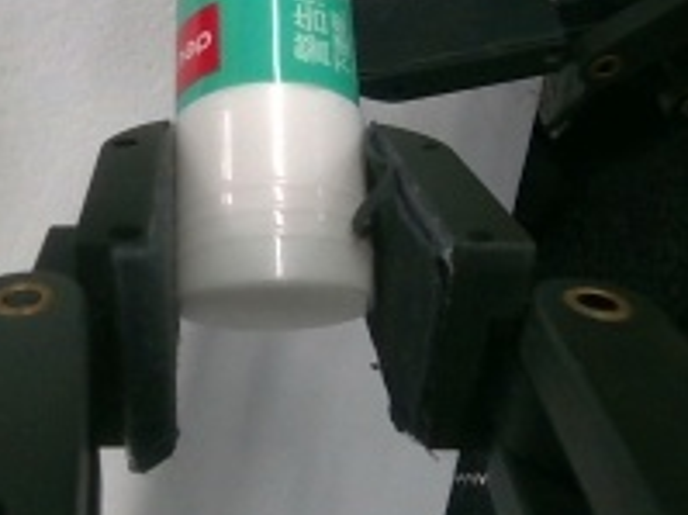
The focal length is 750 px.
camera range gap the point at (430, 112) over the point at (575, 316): 18.6 cm
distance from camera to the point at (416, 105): 25.8 cm
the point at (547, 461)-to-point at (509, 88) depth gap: 19.9 cm
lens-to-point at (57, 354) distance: 6.1 cm
